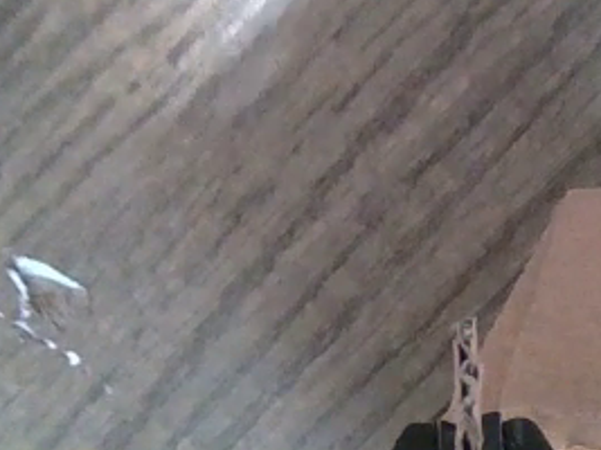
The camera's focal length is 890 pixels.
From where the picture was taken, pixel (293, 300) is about 17.5 centimetres away.
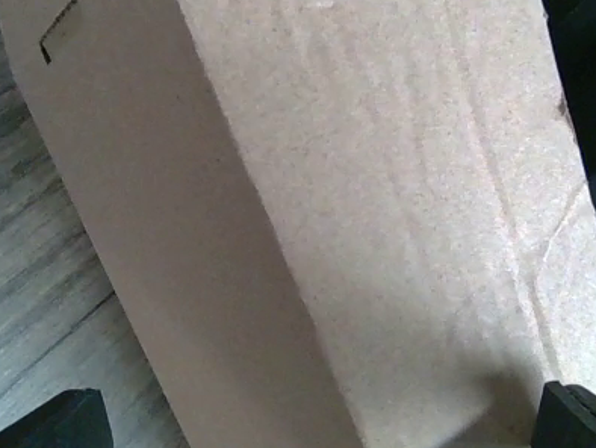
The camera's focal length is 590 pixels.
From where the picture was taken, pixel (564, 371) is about 10.0 centimetres away.
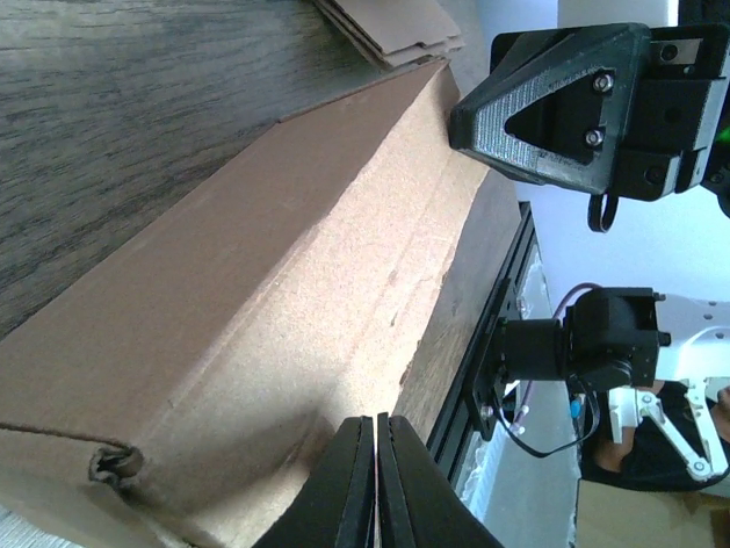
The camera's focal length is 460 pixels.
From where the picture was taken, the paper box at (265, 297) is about 8.5 centimetres away.
